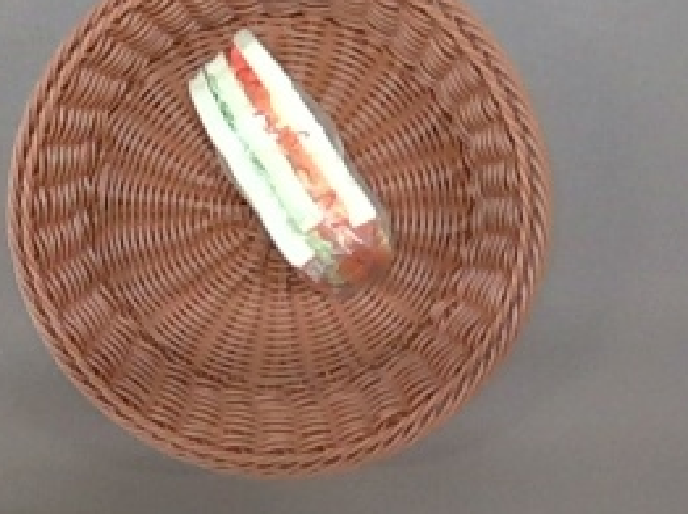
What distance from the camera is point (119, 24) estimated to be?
54.2 centimetres

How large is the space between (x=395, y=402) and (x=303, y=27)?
0.719 ft

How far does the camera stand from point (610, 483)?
2.100 ft

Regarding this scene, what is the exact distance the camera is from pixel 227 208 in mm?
596

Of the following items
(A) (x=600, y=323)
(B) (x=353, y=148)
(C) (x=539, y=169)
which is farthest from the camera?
(A) (x=600, y=323)

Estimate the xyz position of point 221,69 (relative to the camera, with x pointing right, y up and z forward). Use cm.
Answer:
(-6.5, 9.9, 54.4)

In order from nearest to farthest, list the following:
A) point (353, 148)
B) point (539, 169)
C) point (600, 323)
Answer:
1. point (539, 169)
2. point (353, 148)
3. point (600, 323)

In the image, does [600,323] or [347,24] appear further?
[600,323]

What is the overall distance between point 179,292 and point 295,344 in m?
0.076

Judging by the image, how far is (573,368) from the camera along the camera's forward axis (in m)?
0.629

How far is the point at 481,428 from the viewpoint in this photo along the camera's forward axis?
63.2cm

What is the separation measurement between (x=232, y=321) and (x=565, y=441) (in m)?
0.220

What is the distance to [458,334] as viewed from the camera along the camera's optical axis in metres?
0.585

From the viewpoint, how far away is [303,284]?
0.605m

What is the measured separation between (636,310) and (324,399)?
19.6 centimetres

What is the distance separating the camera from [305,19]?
0.580m

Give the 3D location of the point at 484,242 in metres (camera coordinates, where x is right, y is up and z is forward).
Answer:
(0.078, 0.007, 0.583)

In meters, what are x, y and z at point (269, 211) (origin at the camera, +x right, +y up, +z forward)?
(-0.037, 0.022, 0.497)

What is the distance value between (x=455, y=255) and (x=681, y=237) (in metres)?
0.138

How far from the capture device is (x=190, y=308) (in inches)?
23.74

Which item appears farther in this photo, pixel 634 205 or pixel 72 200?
pixel 634 205

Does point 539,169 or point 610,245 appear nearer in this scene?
point 539,169

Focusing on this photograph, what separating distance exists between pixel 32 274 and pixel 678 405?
394 mm
